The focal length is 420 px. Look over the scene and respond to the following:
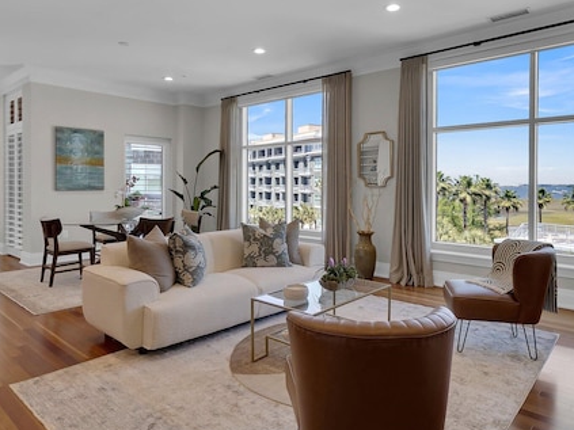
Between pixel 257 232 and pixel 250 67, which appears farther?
pixel 250 67

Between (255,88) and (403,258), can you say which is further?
(255,88)

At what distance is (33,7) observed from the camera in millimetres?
4145

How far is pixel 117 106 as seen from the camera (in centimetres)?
755

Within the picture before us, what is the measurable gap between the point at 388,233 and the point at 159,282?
347cm

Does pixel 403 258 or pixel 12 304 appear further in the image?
pixel 403 258

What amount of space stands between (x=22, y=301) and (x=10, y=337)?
1.12 meters

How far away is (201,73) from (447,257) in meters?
4.70

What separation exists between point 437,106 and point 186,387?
463 centimetres

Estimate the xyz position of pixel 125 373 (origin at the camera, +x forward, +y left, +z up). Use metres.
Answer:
(2.99, 1.12, -1.10)

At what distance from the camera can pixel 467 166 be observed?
5.41 m

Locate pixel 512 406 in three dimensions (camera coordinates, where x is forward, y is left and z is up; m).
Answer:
(2.62, -1.35, -1.14)

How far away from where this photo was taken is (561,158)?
15.4ft

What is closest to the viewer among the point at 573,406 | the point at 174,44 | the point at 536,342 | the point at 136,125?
the point at 573,406

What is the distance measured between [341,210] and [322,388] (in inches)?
185

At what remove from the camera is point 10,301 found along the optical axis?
4.64 m

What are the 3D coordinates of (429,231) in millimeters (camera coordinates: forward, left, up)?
(5541, -1851, -202)

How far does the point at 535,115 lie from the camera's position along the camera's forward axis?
15.7 feet

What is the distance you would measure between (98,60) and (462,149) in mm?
5266

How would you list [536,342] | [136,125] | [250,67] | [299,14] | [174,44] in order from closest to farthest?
[536,342] → [299,14] → [174,44] → [250,67] → [136,125]

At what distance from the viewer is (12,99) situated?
7.10 meters

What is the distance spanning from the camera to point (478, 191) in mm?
5340

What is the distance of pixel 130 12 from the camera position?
4.34m
